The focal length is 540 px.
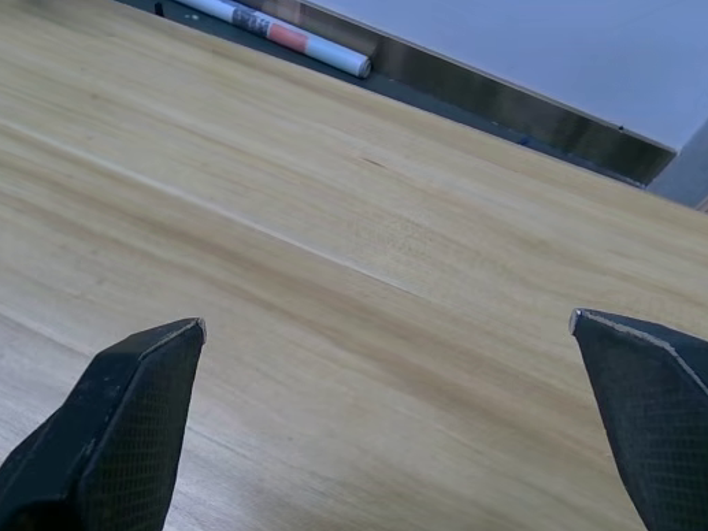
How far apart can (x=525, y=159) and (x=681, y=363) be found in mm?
230

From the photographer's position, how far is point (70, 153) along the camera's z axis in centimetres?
26.3

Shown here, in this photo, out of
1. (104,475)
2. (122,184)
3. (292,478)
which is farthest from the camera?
(122,184)

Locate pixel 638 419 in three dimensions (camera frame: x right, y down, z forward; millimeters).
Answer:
(44, 24, 83)

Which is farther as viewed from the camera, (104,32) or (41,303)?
(104,32)

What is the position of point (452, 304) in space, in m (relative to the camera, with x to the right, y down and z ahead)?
(0.043, 0.017, 0.236)

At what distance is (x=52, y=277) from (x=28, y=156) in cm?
7.6

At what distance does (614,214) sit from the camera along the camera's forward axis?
27.4 centimetres

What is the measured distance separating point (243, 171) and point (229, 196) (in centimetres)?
1.7

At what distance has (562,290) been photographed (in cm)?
24.6

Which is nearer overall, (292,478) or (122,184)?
(292,478)

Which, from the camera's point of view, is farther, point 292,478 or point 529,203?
point 529,203

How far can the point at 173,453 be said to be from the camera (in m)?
0.085

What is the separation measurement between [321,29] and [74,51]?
3.239 feet

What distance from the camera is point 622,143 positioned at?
1104 mm

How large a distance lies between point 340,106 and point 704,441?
0.259 m

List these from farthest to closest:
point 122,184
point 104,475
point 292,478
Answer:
point 122,184
point 292,478
point 104,475

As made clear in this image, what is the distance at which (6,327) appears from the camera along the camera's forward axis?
0.688ft

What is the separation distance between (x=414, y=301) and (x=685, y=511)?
0.166m

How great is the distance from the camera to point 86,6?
32.0 centimetres

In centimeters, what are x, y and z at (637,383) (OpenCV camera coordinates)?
(4.4, 1.9, 8.4)

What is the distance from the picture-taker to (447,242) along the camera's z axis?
255mm

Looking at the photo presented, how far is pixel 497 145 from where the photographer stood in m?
0.290
